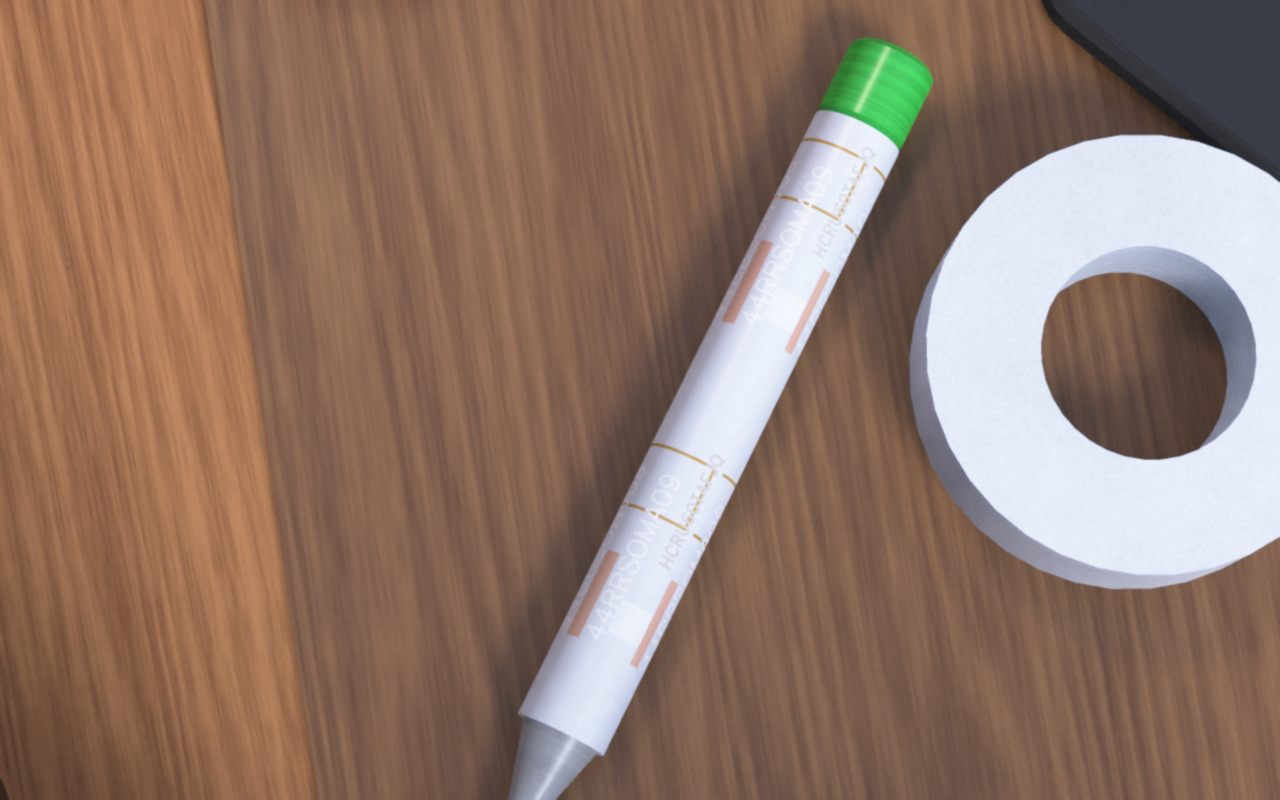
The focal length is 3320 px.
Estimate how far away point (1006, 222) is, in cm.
49.0
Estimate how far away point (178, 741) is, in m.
0.49
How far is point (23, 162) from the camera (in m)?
0.51
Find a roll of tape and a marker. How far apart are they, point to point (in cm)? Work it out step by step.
Roll of tape: at (1008, 403), depth: about 48.6 cm
Marker: at (717, 416), depth: about 48.8 cm
Difference in the image plane: about 4.3 cm
Depth difference = 48.8 - 48.6 = 0.2 cm
Total distance = sqrt(difference in the image plane^2 + depth difference^2) = sqrt(4.3^2 + 0.2^2) = 4.3 cm
